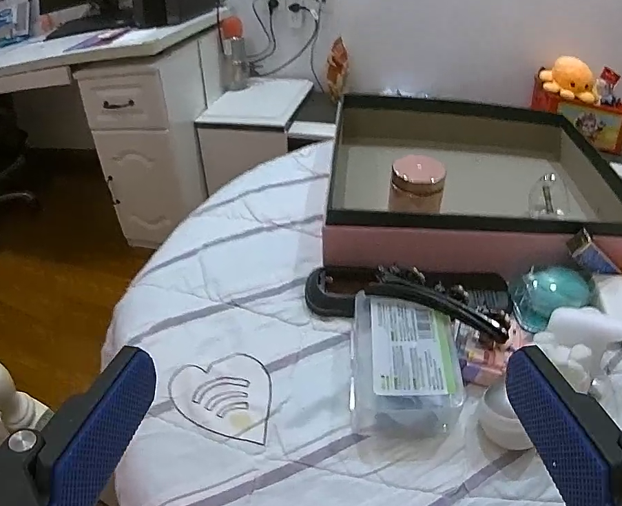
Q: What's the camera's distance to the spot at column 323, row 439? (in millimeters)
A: approx. 223 mm
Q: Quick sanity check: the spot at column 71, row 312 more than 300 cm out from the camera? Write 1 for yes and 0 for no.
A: 0
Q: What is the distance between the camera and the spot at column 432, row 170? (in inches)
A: approx. 13.2 in
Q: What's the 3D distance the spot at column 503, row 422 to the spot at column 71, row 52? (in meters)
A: approx. 1.332 m
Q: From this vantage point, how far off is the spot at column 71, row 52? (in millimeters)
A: approx. 1009 mm
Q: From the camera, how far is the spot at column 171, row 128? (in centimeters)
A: approx. 114.1 cm
